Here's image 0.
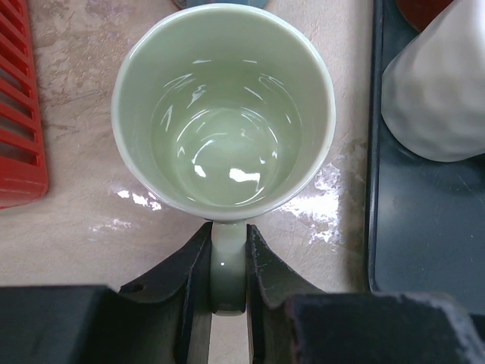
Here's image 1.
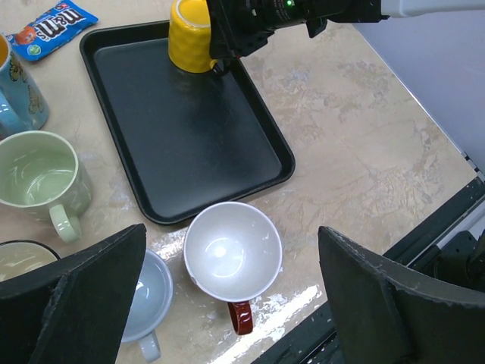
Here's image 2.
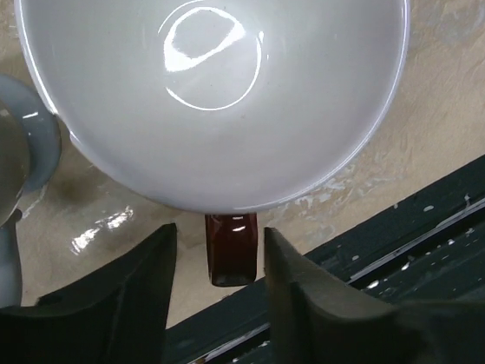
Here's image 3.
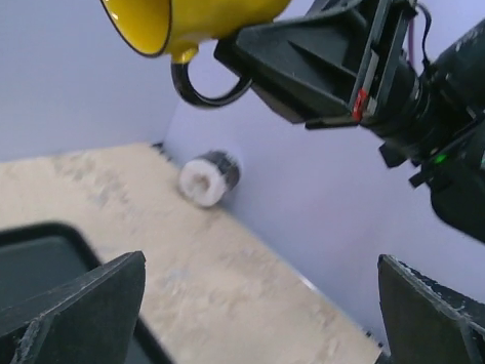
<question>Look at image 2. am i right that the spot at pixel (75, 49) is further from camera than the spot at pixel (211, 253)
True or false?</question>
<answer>false</answer>
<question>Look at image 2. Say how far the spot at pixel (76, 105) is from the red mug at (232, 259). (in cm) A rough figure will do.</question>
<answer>about 7 centimeters</answer>
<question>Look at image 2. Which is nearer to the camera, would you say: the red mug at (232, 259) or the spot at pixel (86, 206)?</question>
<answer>the red mug at (232, 259)</answer>
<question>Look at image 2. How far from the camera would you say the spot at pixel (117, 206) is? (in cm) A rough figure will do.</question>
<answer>about 19 centimeters</answer>
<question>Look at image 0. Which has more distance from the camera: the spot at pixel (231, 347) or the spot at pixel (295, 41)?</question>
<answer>the spot at pixel (231, 347)</answer>
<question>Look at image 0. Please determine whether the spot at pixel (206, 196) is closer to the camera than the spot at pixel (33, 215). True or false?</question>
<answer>true</answer>
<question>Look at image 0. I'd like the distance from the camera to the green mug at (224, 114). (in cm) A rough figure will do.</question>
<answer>about 17 centimeters</answer>
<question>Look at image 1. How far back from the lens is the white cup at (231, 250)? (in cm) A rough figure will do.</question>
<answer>about 40 centimeters</answer>
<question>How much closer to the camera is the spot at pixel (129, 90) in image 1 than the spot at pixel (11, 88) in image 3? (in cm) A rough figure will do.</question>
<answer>22 centimeters</answer>
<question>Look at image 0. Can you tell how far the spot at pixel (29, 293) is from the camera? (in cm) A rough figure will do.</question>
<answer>about 3 centimeters</answer>
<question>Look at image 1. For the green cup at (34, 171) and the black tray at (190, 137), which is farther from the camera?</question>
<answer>the black tray</answer>
